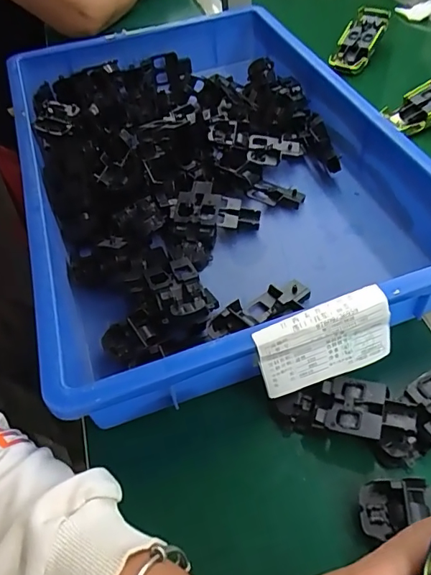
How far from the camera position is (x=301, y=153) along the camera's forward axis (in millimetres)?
546

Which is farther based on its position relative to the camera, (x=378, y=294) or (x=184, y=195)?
(x=184, y=195)

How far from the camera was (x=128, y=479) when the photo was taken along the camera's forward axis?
0.345m

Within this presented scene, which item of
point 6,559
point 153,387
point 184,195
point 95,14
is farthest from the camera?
point 95,14

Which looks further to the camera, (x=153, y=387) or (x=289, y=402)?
(x=289, y=402)

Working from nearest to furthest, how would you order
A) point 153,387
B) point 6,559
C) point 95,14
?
point 6,559 → point 153,387 → point 95,14

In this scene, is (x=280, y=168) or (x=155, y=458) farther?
(x=280, y=168)

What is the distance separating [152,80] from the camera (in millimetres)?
687

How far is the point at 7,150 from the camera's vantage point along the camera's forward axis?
1123 mm

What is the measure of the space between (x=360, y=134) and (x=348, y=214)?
0.318ft

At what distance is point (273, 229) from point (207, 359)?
20.9cm

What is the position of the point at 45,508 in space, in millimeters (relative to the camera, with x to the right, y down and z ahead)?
(-92, 120, 258)

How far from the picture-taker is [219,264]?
1.509ft

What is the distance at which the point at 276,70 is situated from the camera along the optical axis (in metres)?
0.633

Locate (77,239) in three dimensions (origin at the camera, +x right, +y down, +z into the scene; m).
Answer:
(-0.141, -0.049, 0.486)

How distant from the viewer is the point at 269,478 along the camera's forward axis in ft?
1.105

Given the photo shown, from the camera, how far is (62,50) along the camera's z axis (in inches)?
25.81

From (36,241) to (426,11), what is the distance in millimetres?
836

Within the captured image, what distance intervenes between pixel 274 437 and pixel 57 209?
31.0 centimetres

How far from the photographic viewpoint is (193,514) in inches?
13.03

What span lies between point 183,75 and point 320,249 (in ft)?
1.294

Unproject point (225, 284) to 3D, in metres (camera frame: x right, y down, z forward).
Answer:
(0.010, -0.003, 0.440)

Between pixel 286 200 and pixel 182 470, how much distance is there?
289 mm
